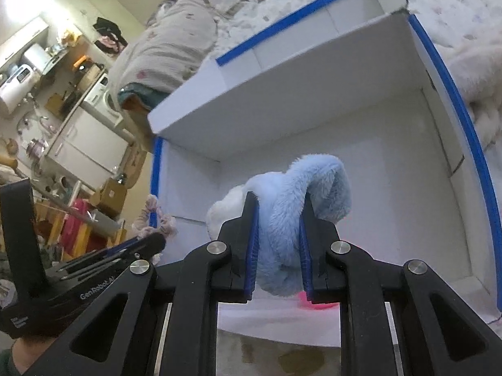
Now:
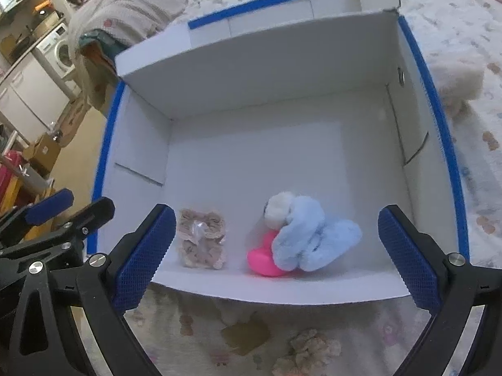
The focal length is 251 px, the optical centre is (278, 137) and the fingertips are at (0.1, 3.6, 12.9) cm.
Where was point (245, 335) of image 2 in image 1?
[300, 362]
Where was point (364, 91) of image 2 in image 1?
[400, 99]
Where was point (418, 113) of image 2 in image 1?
[449, 118]
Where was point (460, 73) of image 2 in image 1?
[494, 58]
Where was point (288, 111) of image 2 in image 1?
[327, 136]
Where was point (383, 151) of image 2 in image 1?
[427, 163]
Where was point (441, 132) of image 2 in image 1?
[468, 137]
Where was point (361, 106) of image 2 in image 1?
[398, 117]
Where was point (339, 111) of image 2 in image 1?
[379, 125]
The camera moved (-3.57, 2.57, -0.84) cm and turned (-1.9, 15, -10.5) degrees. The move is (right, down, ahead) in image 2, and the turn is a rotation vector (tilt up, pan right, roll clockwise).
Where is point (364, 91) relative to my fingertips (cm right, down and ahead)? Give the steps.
In image 1: (400, 99)
Lens distortion: too large to triangulate
Depth by eye ≈ 30.4 cm
Right of the camera ≈ 10.9 cm
Down from the camera ≈ -5.9 cm
From the fingertips = (right, down, depth) - fingertips = (10.9, -5.9, 30.4) - (0.1, 3.6, 12.9) = (10.8, -9.5, 17.5) cm
Between the fingers? no
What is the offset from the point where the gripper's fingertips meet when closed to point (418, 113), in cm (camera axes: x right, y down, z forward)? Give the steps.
In image 1: (449, 118)
Lens distortion: too large to triangulate
Depth by eye ≈ 20.2 cm
Right of the camera ≈ 12.7 cm
Down from the camera ≈ -2.2 cm
From the fingertips = (right, down, depth) - fingertips = (12.7, -2.2, 20.2) - (0.1, 3.6, 12.9) = (12.6, -5.8, 7.3) cm
Between the fingers? no
